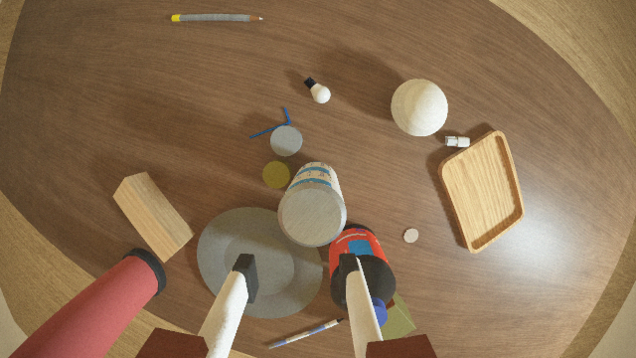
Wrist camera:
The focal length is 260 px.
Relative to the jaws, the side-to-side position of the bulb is 0.5 in right.
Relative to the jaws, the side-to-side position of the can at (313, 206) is 0.3 in right.
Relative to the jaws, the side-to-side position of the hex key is 1.6 in left.
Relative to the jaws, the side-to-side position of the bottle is 2.4 in right.
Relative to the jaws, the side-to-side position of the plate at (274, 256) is 1.9 in left.
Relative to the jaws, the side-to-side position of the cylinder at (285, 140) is 1.0 in left.
